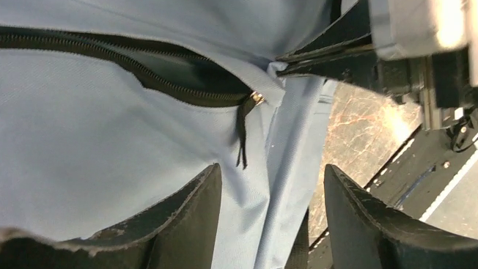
The left/right displacement of the zipper located at (x=83, y=45) relative to the tool tip is 117 mm left.
In this image, the depth of the zipper located at (x=83, y=45) is roughly 193 mm.
